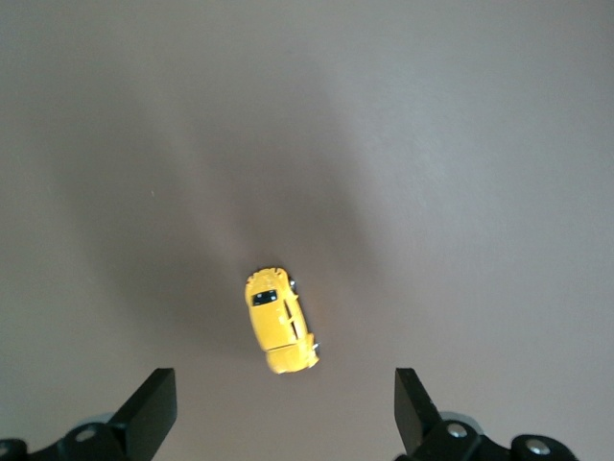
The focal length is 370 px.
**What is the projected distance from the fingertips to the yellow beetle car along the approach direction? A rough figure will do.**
About 171 mm.

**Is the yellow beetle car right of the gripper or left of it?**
Left.

